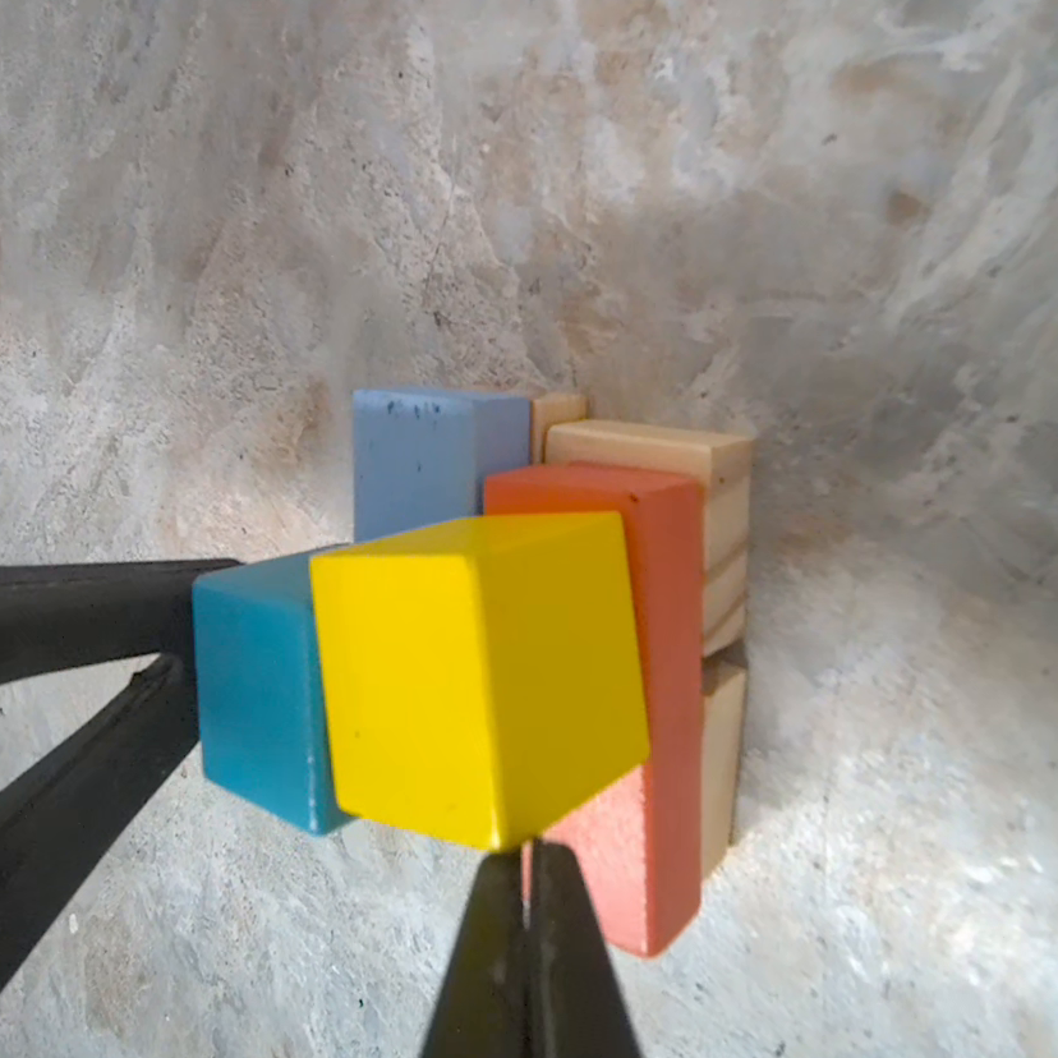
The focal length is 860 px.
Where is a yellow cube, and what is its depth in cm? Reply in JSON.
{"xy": [470, 617], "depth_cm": 9.2}
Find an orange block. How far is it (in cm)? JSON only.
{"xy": [631, 836], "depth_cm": 11.5}
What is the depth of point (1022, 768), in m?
0.112
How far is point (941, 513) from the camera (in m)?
0.116
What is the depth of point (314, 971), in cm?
21.8
